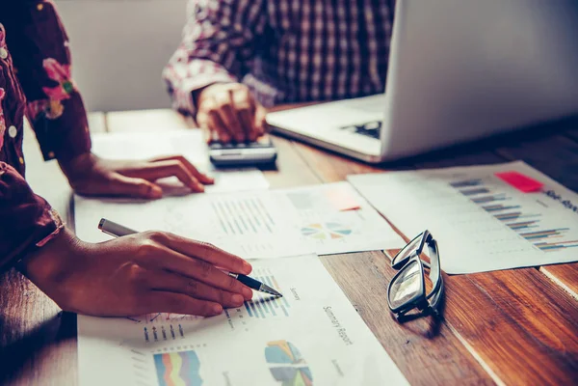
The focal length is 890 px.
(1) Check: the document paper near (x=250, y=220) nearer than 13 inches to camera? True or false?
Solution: False.
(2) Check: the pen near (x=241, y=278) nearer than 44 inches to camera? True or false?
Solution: True.
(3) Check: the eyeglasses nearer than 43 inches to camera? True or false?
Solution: True.
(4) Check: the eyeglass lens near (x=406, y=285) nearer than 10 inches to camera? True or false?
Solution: False.
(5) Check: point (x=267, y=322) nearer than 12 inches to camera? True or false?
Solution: False.
